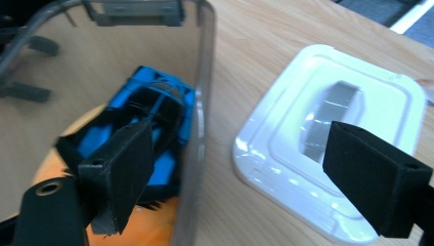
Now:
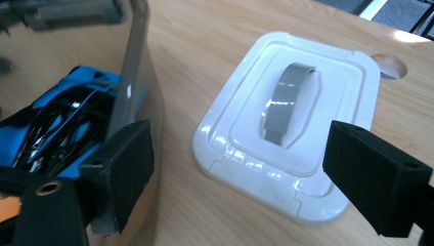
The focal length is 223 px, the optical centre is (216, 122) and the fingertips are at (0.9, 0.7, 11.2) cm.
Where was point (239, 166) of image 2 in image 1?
[277, 177]
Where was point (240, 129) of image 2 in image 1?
[279, 141]
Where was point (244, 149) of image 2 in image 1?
[282, 161]
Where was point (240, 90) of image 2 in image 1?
[281, 101]
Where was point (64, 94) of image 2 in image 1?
[134, 95]
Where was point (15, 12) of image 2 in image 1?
[84, 5]
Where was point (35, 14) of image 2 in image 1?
[100, 9]
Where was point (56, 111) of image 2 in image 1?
[130, 113]
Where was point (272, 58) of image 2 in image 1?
[315, 72]
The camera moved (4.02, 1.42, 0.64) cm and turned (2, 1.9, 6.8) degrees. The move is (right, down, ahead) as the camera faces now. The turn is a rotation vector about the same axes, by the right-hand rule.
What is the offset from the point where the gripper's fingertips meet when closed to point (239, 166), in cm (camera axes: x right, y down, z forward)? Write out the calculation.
Same point in image 1: (277, 177)
Lens distortion: small
Without the rotation = (277, 177) rotated by (-2, -1.9, -6.8) degrees = (276, 178)
Parallax in x = 276 - 239 = 37 px
Pixels from centre = 276 - 216 = 60 px
Depth = (focal length · move right - pixels from centre · move ahead) / parallax = (223 · 4.02 - 60 · 0.64) / 37 = (896.46 - 38.4) / 37 = 858.06 / 37 = 23.2 cm
Right of the camera = (x - centre x) · depth / focal length = (239 - 216) · 23.2 / 223 = 2.4 cm
Down from the camera = (y - centre y) · depth / focal length = (166 - 122) · 23.2 / 223 = 4.6 cm
Offset = (right, down, depth) - fingertips = (2.4, 4.6, 23.2) - (0.9, 0.7, 11.2) = (1.5, 3.9, 12.0) cm
Would the fingertips close on that exact spot? no
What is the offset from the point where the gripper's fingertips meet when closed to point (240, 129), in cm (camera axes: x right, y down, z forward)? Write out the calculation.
Same point in image 1: (279, 141)
Lens distortion: small
Without the rotation = (279, 141) rotated by (-2, -1.9, -6.8) degrees = (274, 142)
Parallax in x = 274 - 240 = 34 px
Pixels from centre = 274 - 216 = 58 px
Depth = (focal length · move right - pixels from centre · move ahead) / parallax = (223 · 4.02 - 58 · 0.64) / 34 = (896.46 - 37.12) / 34 = 859.34 / 34 = 25.3 cm
Right of the camera = (x - centre x) · depth / focal length = (240 - 216) · 25.3 / 223 = 2.7 cm
Down from the camera = (y - centre y) · depth / focal length = (129 - 122) · 25.3 / 223 = 0.8 cm
Offset = (right, down, depth) - fingertips = (2.7, 0.8, 25.3) - (0.9, 0.7, 11.2) = (1.8, 0.1, 14.1) cm
Would the fingertips close on that exact spot? no
